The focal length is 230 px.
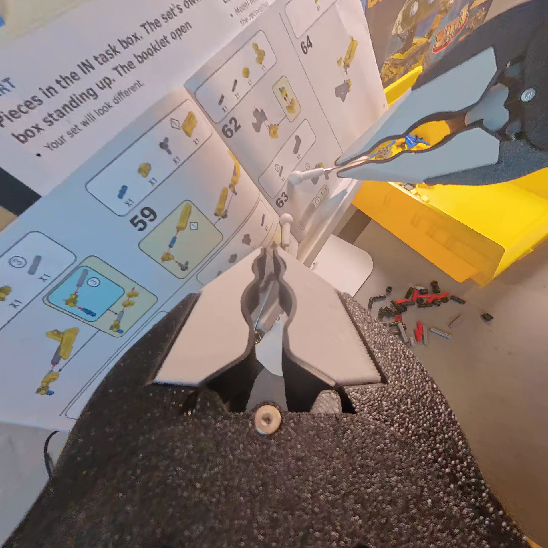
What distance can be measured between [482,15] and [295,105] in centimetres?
50.3

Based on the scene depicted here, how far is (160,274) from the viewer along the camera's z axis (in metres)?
0.126

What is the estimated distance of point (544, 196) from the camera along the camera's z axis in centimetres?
32.7

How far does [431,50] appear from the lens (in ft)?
1.285

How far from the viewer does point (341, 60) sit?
18.8cm

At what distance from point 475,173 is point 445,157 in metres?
0.023

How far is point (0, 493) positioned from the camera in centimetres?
32.4

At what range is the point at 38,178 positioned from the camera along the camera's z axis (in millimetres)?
97

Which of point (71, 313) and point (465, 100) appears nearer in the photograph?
point (71, 313)

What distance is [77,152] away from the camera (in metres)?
0.103

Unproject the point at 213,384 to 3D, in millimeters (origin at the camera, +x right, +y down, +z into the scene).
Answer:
(-17, 31, 64)

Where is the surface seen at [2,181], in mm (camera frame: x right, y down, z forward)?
(-109, -37, 92)

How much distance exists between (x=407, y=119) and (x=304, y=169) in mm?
76

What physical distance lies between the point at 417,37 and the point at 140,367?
563 mm

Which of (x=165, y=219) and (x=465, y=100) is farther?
(x=465, y=100)

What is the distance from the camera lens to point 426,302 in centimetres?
30.3

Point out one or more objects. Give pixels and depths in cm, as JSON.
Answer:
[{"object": "yellow bin", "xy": [444, 219], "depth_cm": 25.1}, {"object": "open instruction booklet", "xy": [166, 189], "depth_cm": 11.6}]

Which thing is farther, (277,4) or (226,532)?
(277,4)
